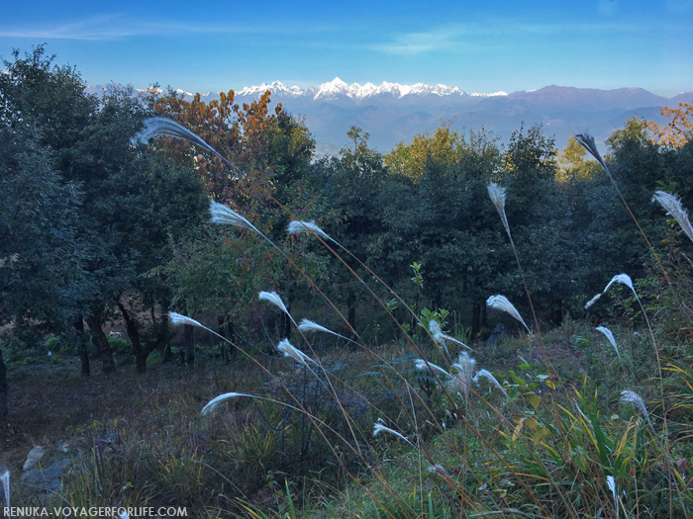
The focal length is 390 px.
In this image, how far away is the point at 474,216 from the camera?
15.2 metres

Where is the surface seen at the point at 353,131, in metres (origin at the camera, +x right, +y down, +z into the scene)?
(0.32, -5.51, 16.97)

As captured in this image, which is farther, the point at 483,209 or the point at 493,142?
the point at 493,142

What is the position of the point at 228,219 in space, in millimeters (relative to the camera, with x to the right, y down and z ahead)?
(-445, -149, 1479)

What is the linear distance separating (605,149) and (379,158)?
1731 centimetres

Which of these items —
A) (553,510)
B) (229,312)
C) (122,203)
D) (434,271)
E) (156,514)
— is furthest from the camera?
(434,271)

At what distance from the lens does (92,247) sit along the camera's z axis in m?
11.2

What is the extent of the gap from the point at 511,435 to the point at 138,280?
42.6 feet

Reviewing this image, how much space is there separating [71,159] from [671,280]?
48.2ft

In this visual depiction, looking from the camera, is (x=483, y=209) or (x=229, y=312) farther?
(x=483, y=209)

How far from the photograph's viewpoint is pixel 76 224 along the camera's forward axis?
1116 centimetres

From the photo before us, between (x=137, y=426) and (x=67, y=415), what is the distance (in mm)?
4688

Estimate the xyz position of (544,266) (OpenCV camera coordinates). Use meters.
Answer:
(7.37, 0.26, 14.60)

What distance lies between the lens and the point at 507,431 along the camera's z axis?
2344 mm

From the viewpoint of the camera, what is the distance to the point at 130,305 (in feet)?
45.2

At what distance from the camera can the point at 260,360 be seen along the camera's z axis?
250 inches

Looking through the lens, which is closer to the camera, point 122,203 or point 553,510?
point 553,510

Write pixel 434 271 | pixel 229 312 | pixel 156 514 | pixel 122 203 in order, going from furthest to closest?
pixel 434 271, pixel 122 203, pixel 229 312, pixel 156 514

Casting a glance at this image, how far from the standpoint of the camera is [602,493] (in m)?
1.73

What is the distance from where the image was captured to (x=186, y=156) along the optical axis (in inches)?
658

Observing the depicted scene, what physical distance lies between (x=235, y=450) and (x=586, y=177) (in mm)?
33311

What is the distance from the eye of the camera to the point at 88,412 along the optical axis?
7.66 metres

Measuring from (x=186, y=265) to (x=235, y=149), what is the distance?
7.38 metres
